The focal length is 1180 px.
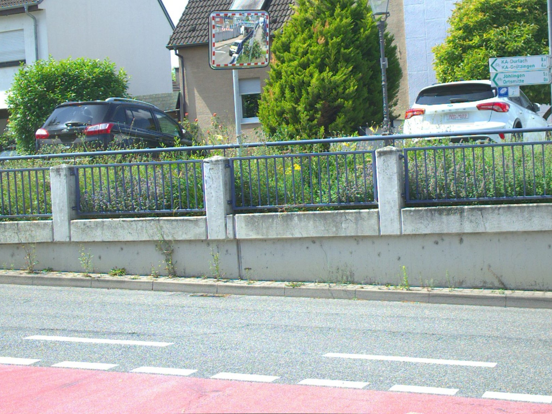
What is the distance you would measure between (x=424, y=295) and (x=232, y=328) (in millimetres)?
4119

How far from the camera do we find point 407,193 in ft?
52.4

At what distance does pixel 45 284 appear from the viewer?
17185mm

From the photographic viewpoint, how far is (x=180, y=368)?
9.48 metres

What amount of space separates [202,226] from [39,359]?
23.9 ft

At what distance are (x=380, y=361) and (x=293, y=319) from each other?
3006mm

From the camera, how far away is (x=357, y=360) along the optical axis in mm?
10279

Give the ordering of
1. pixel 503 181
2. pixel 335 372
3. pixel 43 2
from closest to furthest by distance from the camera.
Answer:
1. pixel 335 372
2. pixel 503 181
3. pixel 43 2

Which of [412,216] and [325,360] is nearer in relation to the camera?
[325,360]

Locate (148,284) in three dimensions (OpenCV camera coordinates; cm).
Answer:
(-182, 110, 1696)

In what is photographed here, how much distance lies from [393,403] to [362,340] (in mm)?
3256

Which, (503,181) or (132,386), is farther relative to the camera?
(503,181)

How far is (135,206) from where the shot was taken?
694 inches

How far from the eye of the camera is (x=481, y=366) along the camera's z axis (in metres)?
10.1

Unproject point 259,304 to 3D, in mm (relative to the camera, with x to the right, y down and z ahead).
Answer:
(-212, 1223, 14991)

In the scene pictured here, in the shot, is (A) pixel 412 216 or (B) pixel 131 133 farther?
(B) pixel 131 133

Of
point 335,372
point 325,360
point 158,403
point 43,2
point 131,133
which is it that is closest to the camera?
point 158,403

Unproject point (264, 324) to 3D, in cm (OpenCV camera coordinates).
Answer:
(-13, 125, 1265)

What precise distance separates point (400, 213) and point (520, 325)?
128 inches

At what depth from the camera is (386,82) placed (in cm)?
3348

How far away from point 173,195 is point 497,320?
5882 mm

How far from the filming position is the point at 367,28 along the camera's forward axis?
33161 millimetres

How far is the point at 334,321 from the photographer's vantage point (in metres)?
13.1
